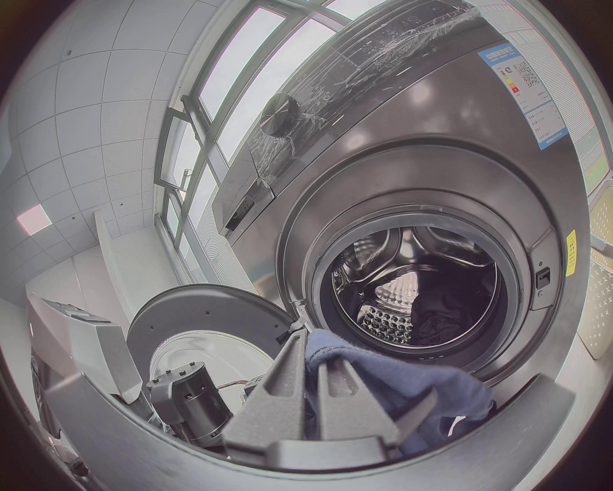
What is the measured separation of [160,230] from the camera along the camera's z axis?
9.120 ft

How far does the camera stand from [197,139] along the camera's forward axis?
1343mm

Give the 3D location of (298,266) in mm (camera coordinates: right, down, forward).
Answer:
(-14, 36, 281)

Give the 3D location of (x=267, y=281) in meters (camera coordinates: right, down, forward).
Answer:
(-0.085, 0.077, 0.345)

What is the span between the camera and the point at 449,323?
273 mm

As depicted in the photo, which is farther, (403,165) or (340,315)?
(340,315)

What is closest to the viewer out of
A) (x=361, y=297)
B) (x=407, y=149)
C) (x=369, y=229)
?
(x=407, y=149)

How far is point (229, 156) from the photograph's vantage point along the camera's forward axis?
138.4 centimetres

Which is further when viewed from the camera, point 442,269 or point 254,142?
point 442,269

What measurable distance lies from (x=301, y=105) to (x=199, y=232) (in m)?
2.646

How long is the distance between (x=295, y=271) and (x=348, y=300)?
0.291 m

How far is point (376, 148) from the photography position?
0.148 meters

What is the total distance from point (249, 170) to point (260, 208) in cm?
6.5

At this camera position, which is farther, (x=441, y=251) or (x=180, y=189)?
(x=180, y=189)

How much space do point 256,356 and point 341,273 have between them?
390mm

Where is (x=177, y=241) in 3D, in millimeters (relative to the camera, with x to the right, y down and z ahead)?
(-2591, -87, 2803)

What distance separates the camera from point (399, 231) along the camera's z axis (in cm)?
41.5

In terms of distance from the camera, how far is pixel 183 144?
171.5 cm

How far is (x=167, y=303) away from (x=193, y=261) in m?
3.039

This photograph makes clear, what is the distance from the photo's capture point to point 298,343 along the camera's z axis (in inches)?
2.89

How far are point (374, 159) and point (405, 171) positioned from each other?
0.112ft

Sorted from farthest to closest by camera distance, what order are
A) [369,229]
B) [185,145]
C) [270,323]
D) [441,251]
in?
1. [185,145]
2. [441,251]
3. [270,323]
4. [369,229]

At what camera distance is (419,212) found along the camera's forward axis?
14.8 centimetres
